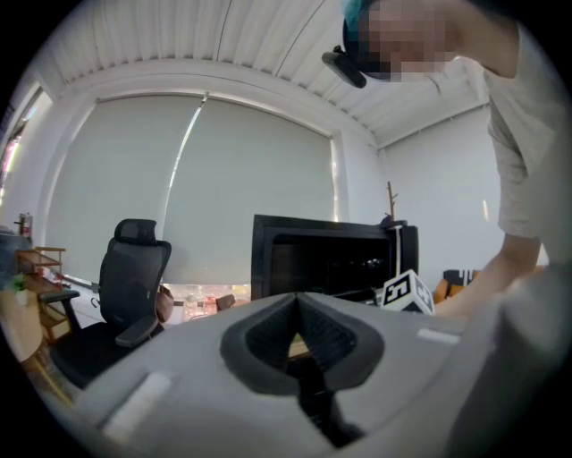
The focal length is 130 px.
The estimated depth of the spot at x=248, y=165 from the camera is 1.19 m.
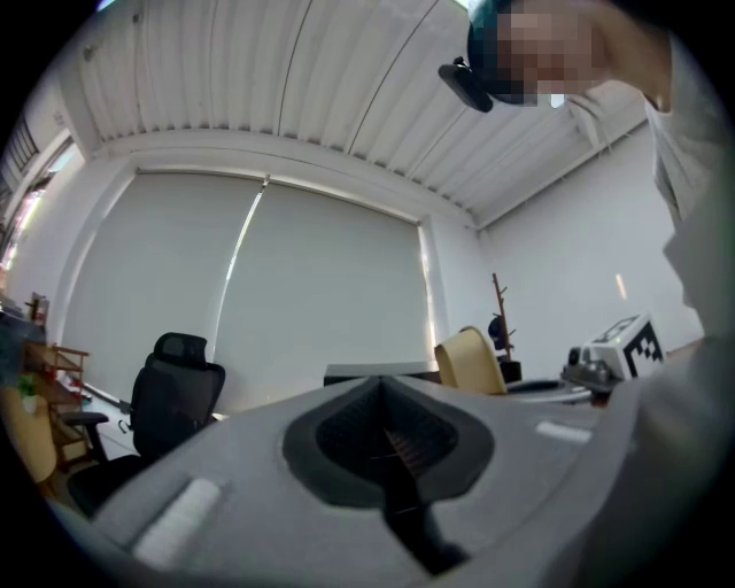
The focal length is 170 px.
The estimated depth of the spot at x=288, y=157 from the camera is 1.26 m.
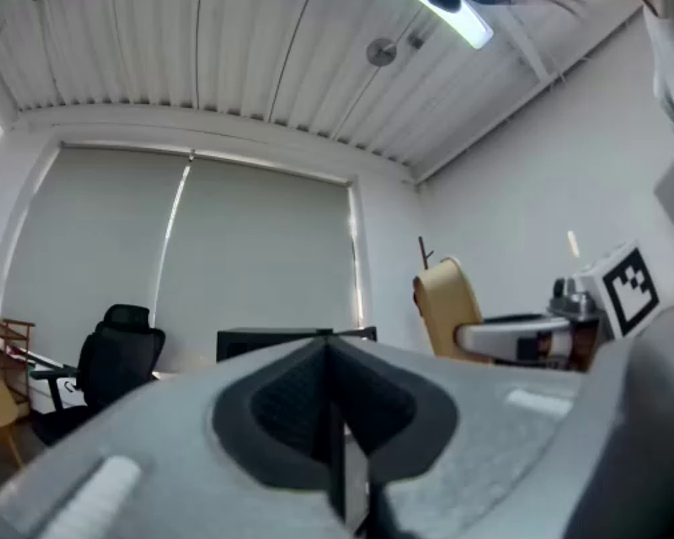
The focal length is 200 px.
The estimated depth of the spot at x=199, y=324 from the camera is 1.30 m.
